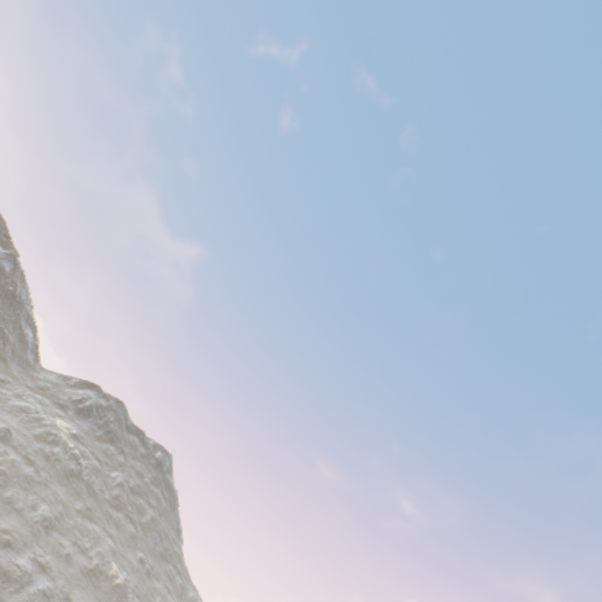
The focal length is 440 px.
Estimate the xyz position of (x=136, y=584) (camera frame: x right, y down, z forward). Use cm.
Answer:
(-2410, 4128, 6310)

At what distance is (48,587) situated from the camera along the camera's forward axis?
3941 cm

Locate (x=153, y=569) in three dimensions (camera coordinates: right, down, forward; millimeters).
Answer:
(-25727, 46318, 74799)

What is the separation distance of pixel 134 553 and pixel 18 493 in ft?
101

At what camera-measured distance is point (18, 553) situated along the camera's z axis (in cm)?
3967

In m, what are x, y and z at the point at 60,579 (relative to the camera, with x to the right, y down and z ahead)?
(-24.22, 27.87, 43.21)

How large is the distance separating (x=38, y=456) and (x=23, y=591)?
28820 millimetres

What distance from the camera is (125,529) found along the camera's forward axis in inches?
2939

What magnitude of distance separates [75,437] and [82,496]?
50.6ft

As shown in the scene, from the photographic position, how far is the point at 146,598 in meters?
63.8

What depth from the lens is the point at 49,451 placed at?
214ft

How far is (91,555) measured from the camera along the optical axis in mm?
54877

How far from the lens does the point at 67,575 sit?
45.4m

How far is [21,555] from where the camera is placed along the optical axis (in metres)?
39.9

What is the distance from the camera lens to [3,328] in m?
78.4

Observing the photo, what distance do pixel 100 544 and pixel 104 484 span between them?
18.9m

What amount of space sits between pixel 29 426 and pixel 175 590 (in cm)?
4109
